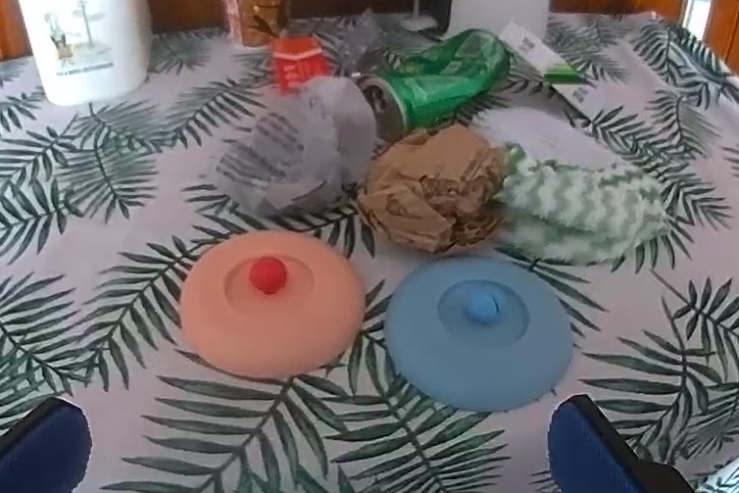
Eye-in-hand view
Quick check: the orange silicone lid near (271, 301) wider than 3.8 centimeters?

yep

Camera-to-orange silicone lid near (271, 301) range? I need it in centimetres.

approximately 30.4 centimeters

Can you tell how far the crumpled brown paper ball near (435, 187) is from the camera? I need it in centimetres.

approximately 29.5 centimeters

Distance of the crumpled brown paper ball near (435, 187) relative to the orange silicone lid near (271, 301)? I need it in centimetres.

approximately 10.0 centimeters

